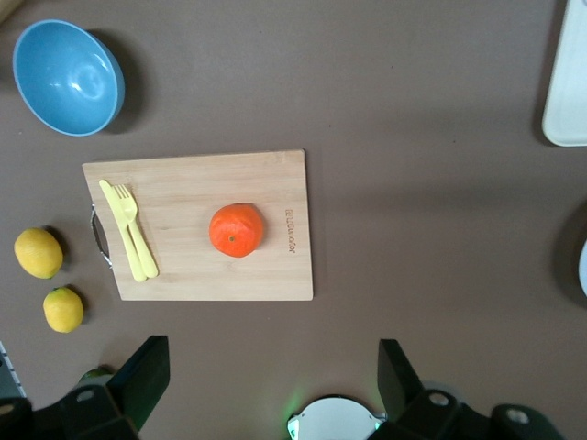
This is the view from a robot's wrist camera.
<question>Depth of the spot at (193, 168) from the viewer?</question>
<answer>51.0cm</answer>
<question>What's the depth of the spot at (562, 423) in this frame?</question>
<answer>63.1cm</answer>
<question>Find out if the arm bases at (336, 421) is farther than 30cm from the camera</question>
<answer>Yep</answer>
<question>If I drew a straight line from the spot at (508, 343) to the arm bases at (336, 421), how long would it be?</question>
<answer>31.9cm</answer>
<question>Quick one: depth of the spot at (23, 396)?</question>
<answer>73.8cm</answer>
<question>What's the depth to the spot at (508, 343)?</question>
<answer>58.1cm</answer>
